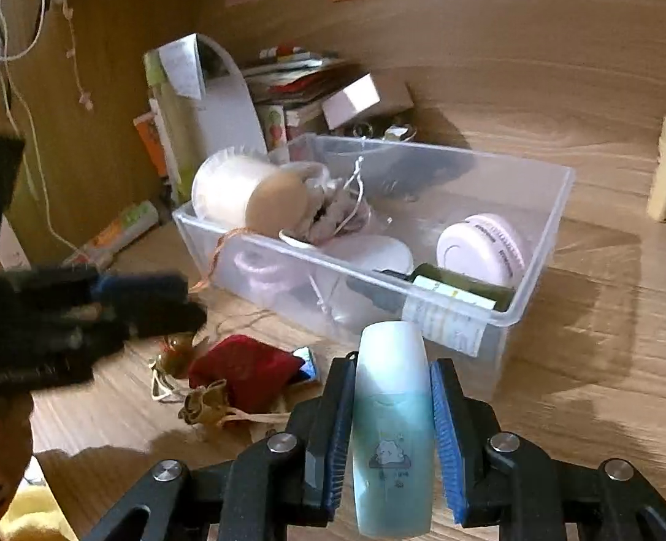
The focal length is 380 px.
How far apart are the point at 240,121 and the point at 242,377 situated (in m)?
0.297

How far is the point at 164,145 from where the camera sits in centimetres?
43.2

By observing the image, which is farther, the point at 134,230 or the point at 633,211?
the point at 134,230

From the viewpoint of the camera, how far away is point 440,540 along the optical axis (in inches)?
5.18

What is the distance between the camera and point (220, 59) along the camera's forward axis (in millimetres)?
337

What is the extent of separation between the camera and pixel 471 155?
0.865 ft

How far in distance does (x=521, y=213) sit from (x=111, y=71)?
53.8 cm

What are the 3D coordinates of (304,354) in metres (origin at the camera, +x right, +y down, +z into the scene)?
(-0.018, 0.052, 0.230)

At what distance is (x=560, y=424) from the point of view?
0.158 meters

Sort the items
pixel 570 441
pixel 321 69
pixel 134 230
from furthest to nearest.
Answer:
pixel 134 230 > pixel 321 69 > pixel 570 441

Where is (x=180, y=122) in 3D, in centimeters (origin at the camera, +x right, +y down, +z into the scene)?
(-19.9, -18.5, 42.9)

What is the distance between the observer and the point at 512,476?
0.203 feet

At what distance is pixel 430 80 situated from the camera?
370mm

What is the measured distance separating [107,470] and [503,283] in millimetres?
272

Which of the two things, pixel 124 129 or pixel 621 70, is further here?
pixel 124 129

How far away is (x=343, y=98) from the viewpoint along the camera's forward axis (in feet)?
1.206

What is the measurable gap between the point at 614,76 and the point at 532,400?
12.17 inches

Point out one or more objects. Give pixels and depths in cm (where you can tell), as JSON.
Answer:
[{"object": "dark labelled bottle", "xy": [456, 300], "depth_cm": 14.8}, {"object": "pale teal bottle", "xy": [392, 441], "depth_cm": 10.0}, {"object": "cream roll", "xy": [248, 192], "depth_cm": 23.0}, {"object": "clear plastic bin", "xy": [542, 238]}, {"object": "small box", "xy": [358, 97], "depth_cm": 35.6}, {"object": "pink round case", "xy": [481, 248], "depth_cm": 19.2}]
